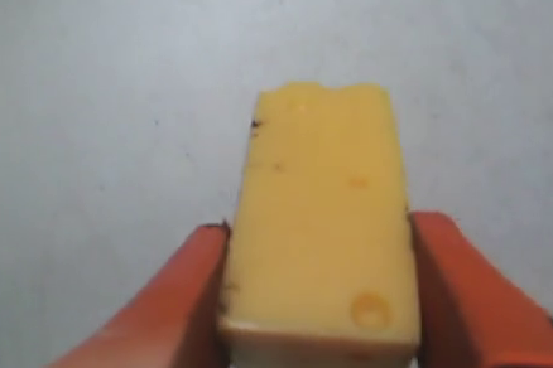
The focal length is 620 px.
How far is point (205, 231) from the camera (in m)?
0.11
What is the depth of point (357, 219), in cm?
11.2
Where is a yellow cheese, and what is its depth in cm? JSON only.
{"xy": [317, 314], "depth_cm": 9.7}
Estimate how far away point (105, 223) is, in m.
0.24
